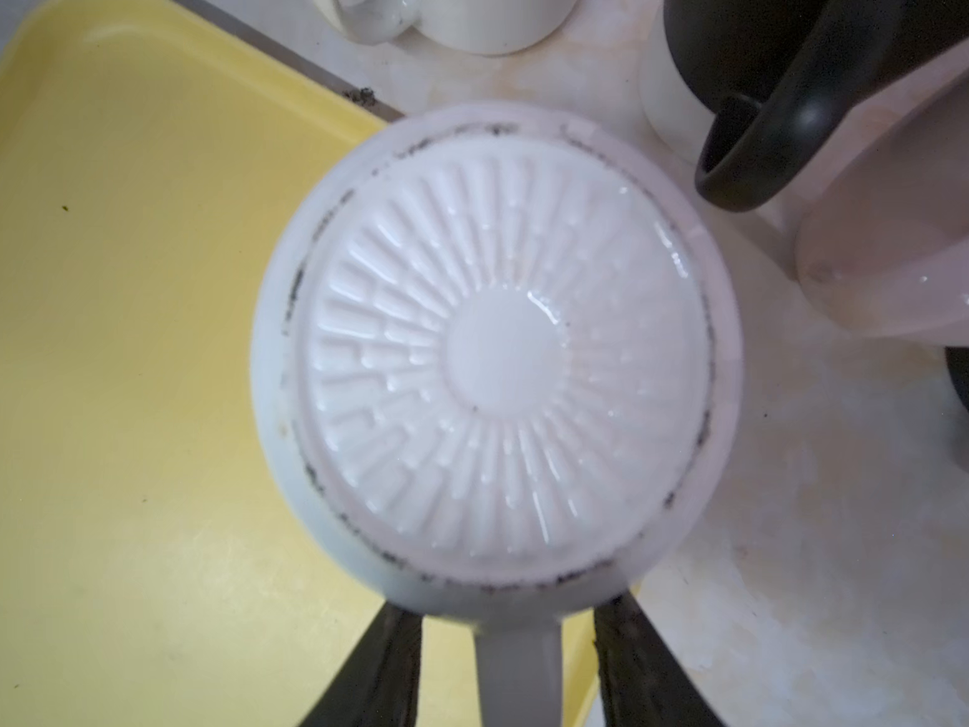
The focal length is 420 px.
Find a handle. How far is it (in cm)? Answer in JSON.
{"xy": [520, 661], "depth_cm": 7.0}
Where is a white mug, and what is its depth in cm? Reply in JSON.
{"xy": [482, 27], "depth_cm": 15.0}
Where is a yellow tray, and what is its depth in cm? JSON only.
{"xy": [141, 612], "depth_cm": 14.5}
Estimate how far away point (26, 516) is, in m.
0.144
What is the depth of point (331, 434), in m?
0.068
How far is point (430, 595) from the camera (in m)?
0.066
